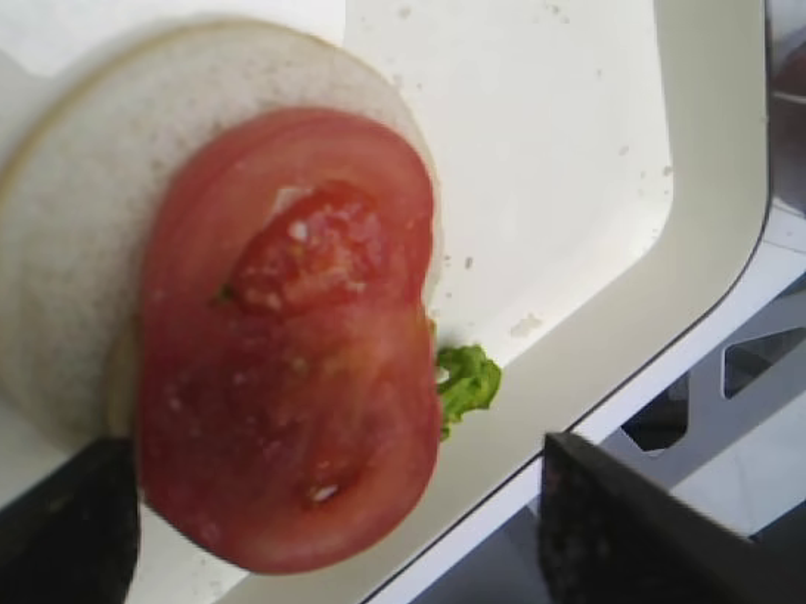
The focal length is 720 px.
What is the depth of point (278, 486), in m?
0.142
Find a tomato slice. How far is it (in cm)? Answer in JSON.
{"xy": [290, 420], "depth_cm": 14.0}
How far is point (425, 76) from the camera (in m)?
0.159
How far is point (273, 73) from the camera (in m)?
0.129
